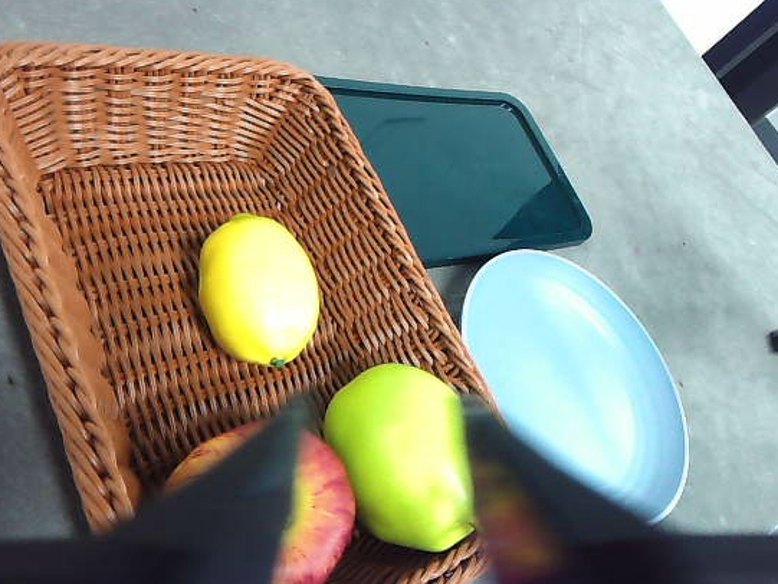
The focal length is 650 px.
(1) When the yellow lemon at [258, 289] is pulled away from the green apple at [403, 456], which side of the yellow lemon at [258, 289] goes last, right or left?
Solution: Right
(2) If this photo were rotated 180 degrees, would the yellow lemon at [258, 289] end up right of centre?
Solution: Yes
